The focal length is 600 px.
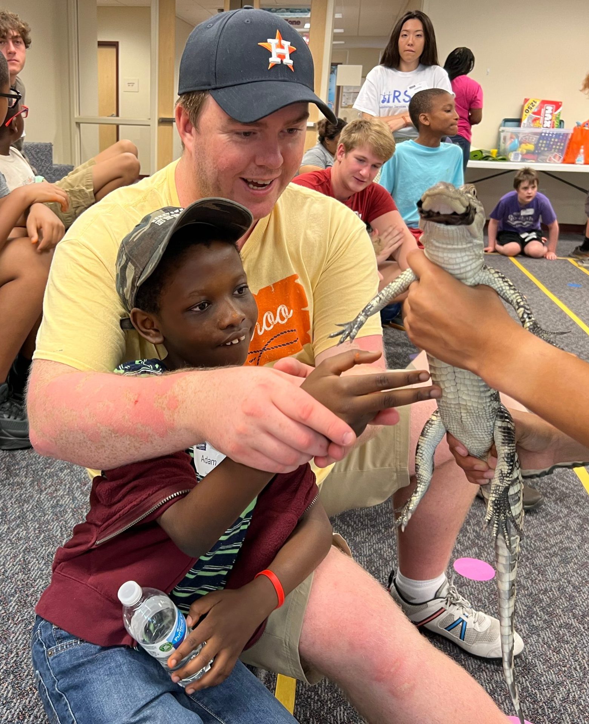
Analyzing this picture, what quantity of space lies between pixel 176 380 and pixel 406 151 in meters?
3.28

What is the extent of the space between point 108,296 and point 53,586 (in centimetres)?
54

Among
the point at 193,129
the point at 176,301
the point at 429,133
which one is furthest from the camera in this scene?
the point at 429,133

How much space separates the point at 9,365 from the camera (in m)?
2.40

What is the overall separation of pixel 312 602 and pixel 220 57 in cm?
111

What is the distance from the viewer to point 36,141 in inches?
314

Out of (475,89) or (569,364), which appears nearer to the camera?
(569,364)

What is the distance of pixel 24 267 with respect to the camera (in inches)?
92.7

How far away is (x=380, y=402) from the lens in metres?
0.77

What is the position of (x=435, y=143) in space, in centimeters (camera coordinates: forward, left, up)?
(376, -88, 137)

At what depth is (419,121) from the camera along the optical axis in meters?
3.74

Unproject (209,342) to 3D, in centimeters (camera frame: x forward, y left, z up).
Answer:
(103, 15, 3)

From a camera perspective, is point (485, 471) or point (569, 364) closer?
point (569, 364)

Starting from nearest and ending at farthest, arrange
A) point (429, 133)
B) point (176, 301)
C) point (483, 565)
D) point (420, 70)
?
point (176, 301)
point (483, 565)
point (429, 133)
point (420, 70)

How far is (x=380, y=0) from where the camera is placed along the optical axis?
1005 centimetres

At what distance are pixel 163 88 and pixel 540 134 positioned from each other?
539cm

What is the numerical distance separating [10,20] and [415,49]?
2.69 meters

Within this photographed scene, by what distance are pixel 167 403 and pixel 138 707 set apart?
1.53 feet

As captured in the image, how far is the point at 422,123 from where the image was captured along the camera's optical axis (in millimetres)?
3699

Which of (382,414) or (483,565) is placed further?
(483,565)

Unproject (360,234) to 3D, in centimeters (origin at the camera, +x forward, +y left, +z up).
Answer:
(154, -17, 33)

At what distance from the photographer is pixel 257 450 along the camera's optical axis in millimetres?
766

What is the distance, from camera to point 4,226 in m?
2.35
